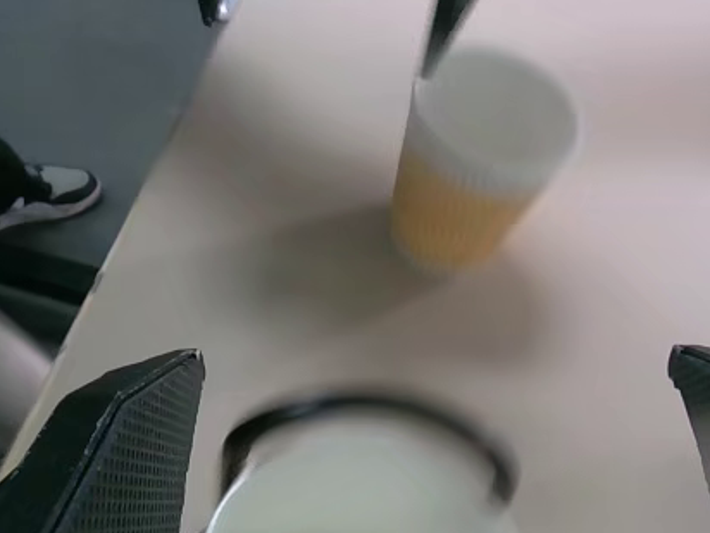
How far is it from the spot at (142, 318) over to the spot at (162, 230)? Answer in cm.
Around 4.6 cm
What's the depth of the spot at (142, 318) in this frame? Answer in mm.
Around 284 mm
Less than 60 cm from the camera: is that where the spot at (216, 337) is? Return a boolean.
True
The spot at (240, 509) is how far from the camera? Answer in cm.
Around 16.6 cm
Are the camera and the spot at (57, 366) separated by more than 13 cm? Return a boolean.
True
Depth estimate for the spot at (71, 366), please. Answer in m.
Around 0.266 m
